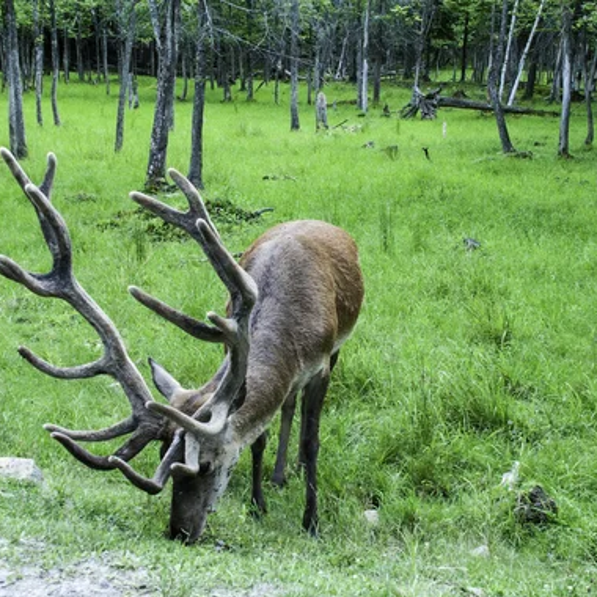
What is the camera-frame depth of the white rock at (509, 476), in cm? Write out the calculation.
Edges: (520, 462), (503, 487)
Real size parallel to the image plane ≈ 20.4 cm
Size in the image = sqrt((520 - 503)^2 + (487 - 462)^2) = 30 px
Focal length ≈ 750 px
Depth = focal length * real size / size in the image = 750 * 20.4 / 30 = 510.0 cm
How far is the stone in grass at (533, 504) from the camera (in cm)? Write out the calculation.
Edges: (513, 508), (558, 509)
Real size parallel to the image plane ≈ 27.6 cm
Size in the image = sqrt((558 - 513)^2 + (509 - 508)^2) = 45 px
Depth = focal length * real size / size in the image = 750 * 27.6 / 45 = 460.0 cm
